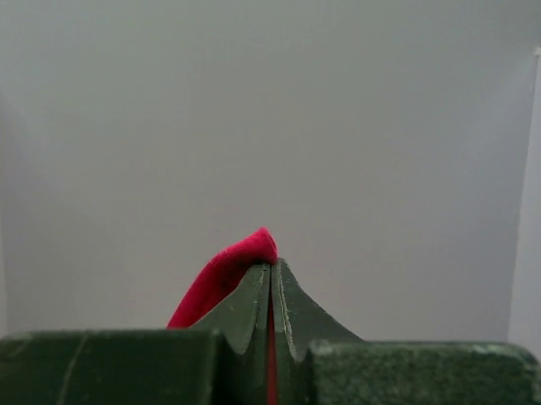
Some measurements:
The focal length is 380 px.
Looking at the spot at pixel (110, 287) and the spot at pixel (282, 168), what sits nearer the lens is the spot at pixel (282, 168).
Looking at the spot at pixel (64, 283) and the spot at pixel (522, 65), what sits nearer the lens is the spot at pixel (522, 65).
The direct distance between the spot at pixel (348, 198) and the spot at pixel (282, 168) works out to 14.7cm.
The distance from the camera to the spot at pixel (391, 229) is 75.3cm.
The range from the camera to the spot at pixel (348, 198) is 76.6cm.
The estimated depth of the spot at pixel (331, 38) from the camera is 74.8cm.
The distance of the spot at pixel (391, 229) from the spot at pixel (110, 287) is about 66.2cm.
